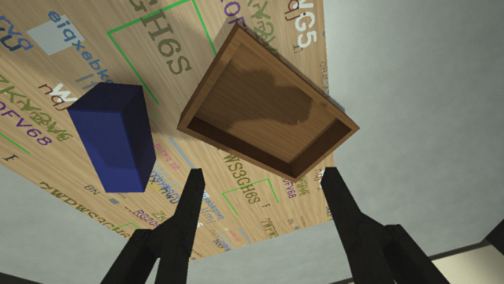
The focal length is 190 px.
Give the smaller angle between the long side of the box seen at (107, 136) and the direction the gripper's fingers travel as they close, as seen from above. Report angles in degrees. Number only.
82

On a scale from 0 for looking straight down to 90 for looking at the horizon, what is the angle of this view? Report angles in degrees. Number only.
39

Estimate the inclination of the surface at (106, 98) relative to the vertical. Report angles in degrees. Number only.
0

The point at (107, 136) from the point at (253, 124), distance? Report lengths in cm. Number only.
10

